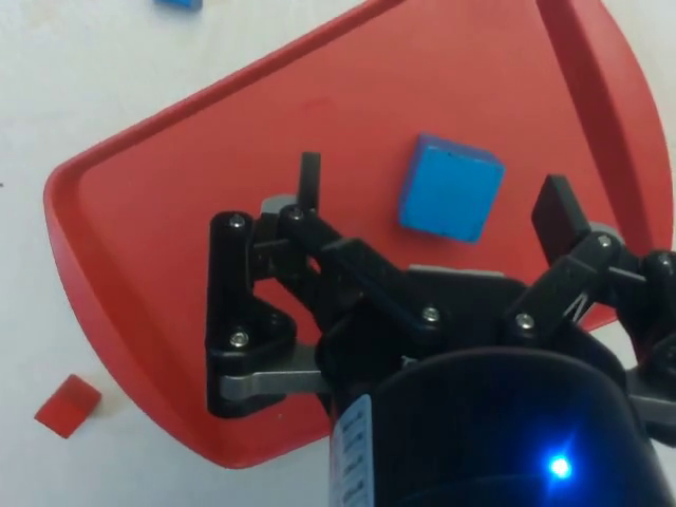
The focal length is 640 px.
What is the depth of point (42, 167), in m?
0.43
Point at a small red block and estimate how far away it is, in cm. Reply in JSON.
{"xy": [68, 406], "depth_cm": 46.7}
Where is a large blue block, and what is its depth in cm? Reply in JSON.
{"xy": [451, 188], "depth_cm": 37.3}
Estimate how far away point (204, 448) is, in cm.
48.2
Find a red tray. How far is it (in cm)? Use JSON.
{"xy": [264, 137], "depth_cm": 41.8}
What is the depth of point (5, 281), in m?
0.46
